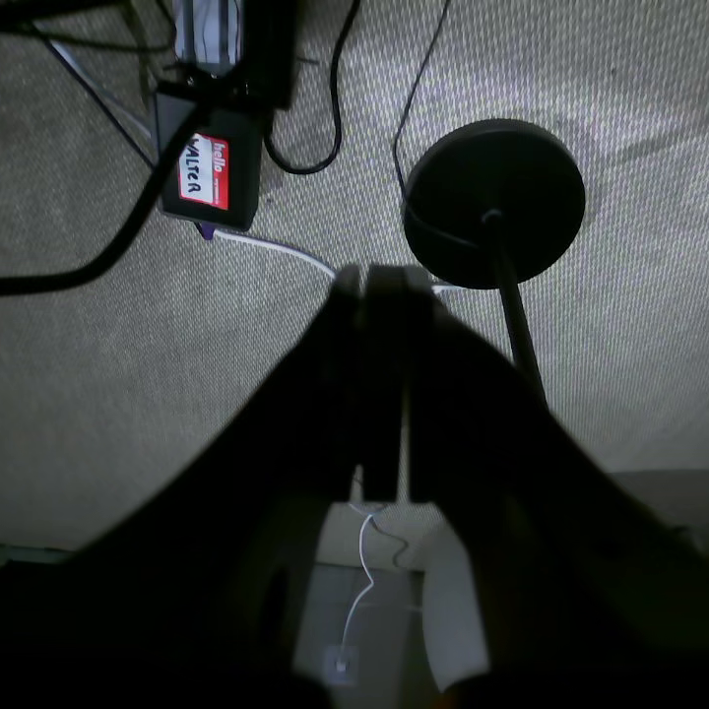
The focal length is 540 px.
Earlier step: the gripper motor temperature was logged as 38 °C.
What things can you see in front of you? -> I can see a grey fabric-like surface, a round base with a rod, a small box with a name sticker, several cables and dark gripper fingers.
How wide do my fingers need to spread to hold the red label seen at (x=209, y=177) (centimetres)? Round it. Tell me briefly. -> The red label seen at (x=209, y=177) is roughly 5 centimetres across.
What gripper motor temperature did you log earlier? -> It was 38 °C.
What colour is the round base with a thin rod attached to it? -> Black
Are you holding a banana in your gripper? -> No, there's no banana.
